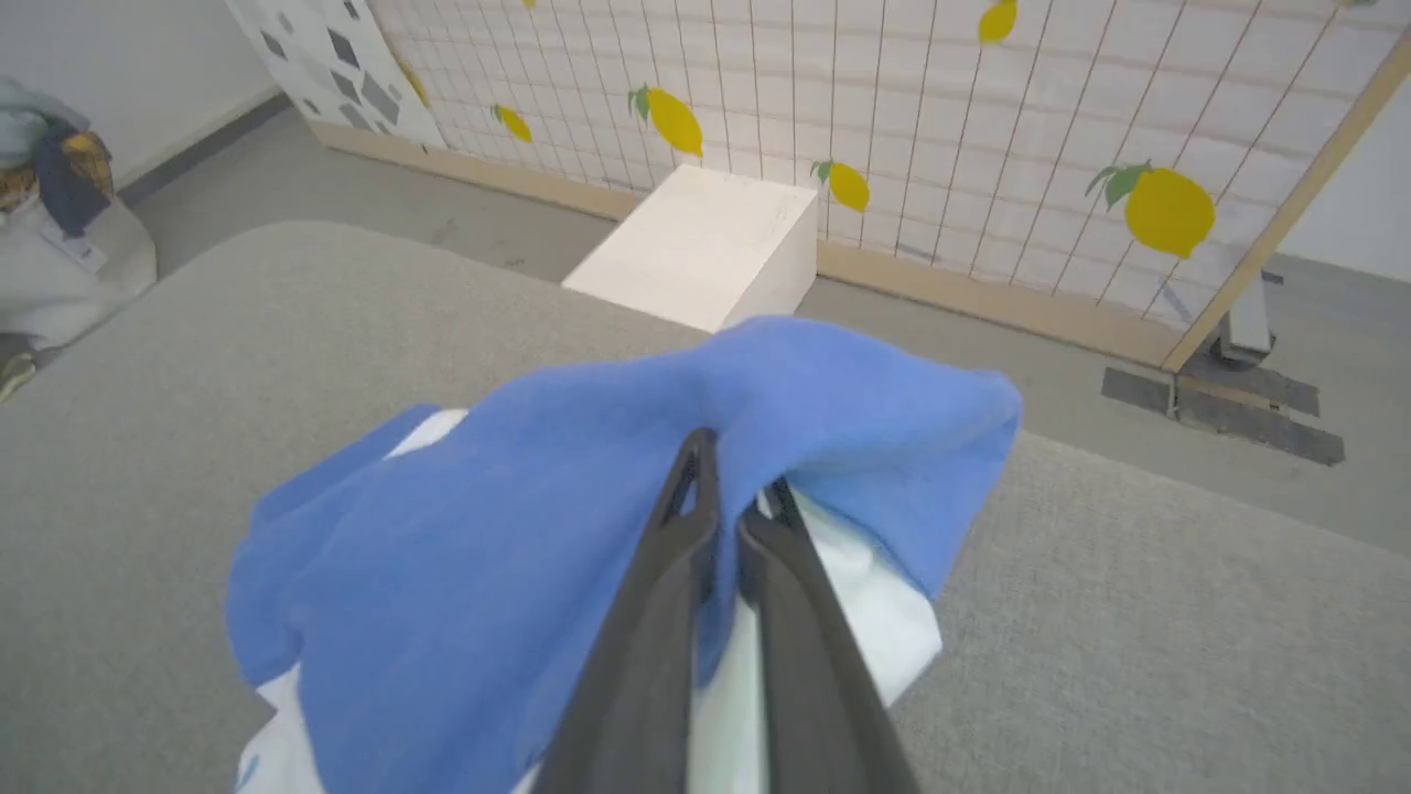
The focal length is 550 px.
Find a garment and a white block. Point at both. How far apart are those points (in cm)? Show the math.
Garment: pixel (433, 558), depth ≈ 15.0 cm
White block: pixel (708, 260), depth ≈ 66.3 cm
Offset in the image plane ≈ 22.3 cm
Depth offset = 66.3 - 15.0 = 51.3 cm
Straight-line distance = √(offset in the image plane² + depth offset²) = √(22.3² + 51.3²) = 55.9 cm
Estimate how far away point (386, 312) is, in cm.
33.6
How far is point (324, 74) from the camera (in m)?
1.106
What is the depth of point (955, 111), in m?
0.563
